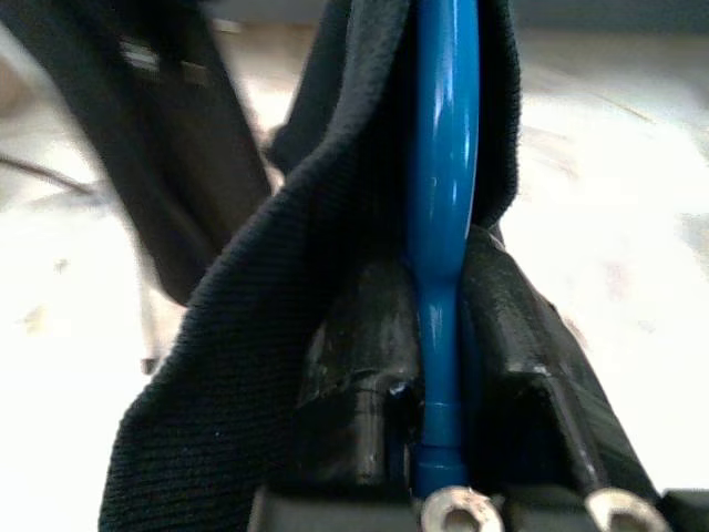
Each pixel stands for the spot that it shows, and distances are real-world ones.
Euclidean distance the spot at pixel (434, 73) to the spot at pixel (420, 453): 2.2 in
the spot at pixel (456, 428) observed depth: 2.5 in
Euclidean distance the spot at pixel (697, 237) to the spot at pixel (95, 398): 49.4 in
